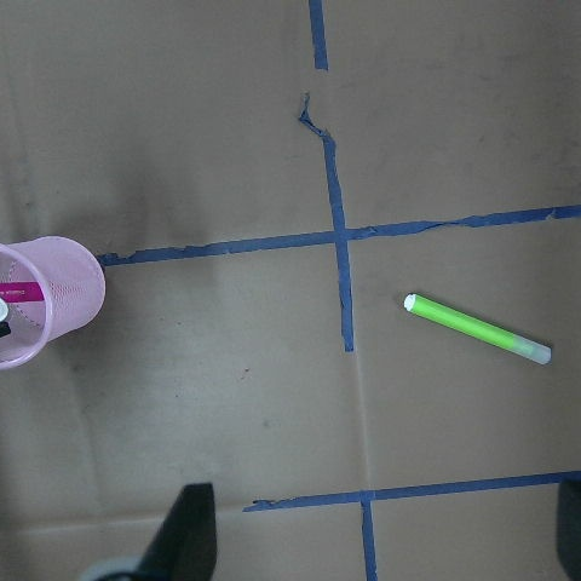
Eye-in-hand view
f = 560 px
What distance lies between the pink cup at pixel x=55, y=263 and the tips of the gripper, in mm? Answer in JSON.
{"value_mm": 348}

